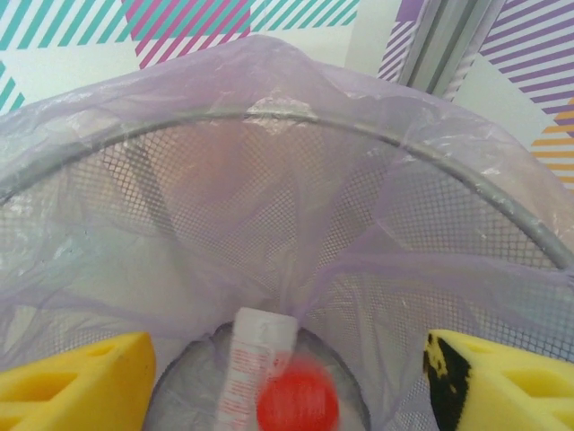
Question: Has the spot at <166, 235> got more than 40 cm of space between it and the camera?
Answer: nope

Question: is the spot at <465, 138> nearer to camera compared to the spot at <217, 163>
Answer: yep

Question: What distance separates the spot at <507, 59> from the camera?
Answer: Roughly 26.9 cm.

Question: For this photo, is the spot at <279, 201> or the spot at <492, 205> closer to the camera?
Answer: Closer: the spot at <492, 205>

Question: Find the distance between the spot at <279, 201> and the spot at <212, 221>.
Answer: I'd say 4.4 cm.

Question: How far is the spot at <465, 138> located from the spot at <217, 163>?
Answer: That's roughly 12.3 cm.

